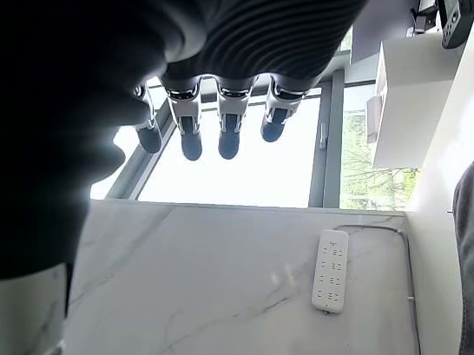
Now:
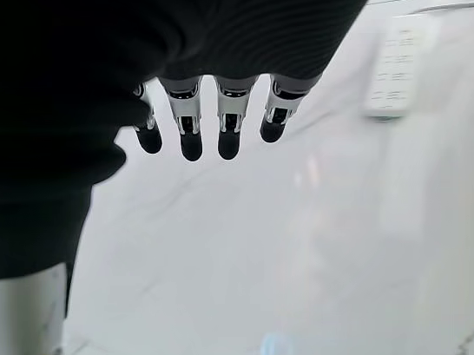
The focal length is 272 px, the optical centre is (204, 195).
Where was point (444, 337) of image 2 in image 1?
out of view
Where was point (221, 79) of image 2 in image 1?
on the gripper
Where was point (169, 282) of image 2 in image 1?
out of view
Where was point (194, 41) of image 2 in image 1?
on the gripper
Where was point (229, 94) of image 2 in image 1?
on the gripper
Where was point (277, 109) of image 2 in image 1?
on the gripper
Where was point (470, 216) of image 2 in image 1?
out of view
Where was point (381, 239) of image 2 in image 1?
out of view
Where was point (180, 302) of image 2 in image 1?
out of view
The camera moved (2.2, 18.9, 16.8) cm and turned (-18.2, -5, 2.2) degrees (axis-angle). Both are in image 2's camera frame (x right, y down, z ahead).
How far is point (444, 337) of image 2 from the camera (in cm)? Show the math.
Same point in image 1: out of view, so can't triangulate
Depth: about 38.9 cm
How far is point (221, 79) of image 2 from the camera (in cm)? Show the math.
Same point in image 1: it moves with the camera, so can't triangulate
Depth: about 9.7 cm
